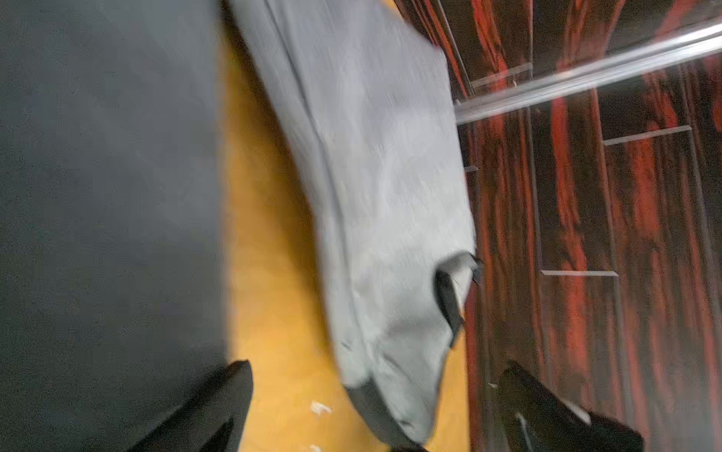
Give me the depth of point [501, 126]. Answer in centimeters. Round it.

57cm

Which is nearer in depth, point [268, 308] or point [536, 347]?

point [268, 308]

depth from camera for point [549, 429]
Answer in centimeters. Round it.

7cm

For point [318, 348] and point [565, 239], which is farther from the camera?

point [565, 239]

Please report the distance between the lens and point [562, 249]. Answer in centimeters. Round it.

49cm

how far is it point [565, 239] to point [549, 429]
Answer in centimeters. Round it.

54cm

